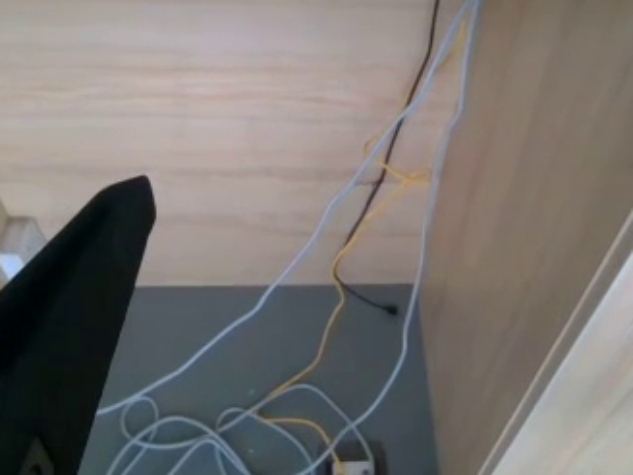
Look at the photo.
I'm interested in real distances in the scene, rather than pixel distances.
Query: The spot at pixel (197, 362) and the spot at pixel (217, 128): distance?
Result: About 1.5 ft
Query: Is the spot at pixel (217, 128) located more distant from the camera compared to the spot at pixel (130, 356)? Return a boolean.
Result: False
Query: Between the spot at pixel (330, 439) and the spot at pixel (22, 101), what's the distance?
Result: About 2.5 ft
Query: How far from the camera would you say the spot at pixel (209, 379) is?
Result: About 4.0 ft
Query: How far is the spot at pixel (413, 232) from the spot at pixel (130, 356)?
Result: About 1.9 ft
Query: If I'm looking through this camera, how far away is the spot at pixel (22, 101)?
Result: About 3.3 ft
